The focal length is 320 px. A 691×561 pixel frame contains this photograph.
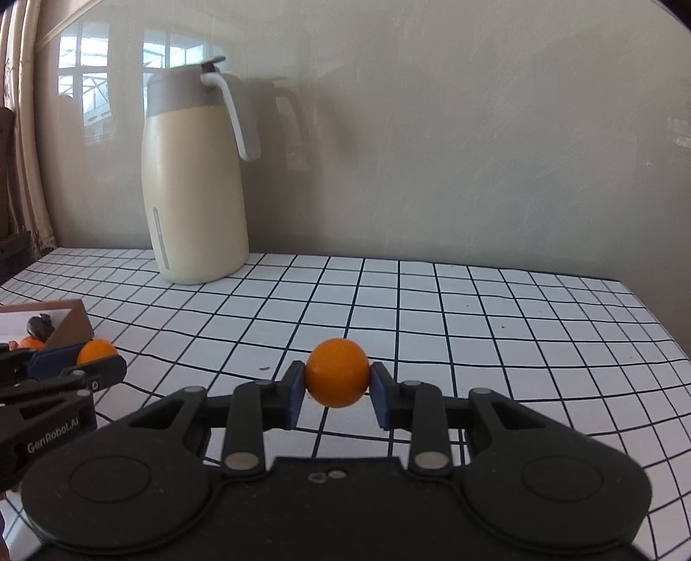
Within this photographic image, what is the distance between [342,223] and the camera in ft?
1.505

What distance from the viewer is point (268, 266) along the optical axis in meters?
0.426

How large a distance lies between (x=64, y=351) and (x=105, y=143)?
0.516m

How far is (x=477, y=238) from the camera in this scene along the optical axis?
1.412ft

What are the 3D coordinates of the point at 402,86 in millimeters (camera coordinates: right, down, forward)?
(85, -270, 351)

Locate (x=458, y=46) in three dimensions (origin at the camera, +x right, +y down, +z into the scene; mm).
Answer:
(158, -322, 307)

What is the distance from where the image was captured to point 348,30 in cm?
32.3

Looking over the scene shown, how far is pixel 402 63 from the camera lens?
13.21 inches

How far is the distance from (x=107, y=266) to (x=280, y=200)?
31.9 cm

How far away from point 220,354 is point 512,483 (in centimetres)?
26.5

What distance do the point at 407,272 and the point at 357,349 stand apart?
275 mm

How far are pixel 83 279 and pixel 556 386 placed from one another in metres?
0.636

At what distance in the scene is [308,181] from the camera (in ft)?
1.435

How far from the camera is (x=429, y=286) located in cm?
37.2

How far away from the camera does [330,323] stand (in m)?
0.312

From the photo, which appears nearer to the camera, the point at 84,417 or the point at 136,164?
the point at 84,417

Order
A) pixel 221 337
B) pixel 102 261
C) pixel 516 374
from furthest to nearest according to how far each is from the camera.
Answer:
pixel 102 261 → pixel 221 337 → pixel 516 374

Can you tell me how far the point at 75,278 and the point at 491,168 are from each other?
0.665m

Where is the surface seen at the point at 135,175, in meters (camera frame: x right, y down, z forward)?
(-0.370, -0.215, 0.479)

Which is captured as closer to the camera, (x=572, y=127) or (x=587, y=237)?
(x=572, y=127)

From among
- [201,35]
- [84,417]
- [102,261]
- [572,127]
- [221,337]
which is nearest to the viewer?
[84,417]

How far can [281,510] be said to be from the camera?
4.4 cm
